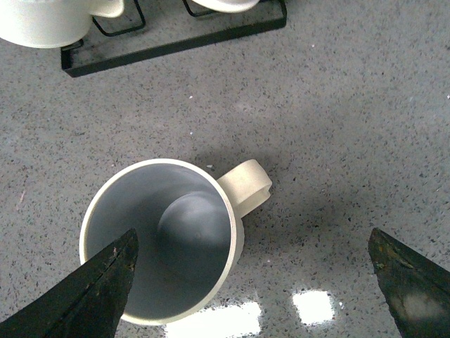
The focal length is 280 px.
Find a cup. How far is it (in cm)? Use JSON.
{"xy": [185, 214], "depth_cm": 23.8}
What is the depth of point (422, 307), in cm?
7.6
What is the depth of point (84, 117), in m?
0.274
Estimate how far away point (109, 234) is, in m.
0.158
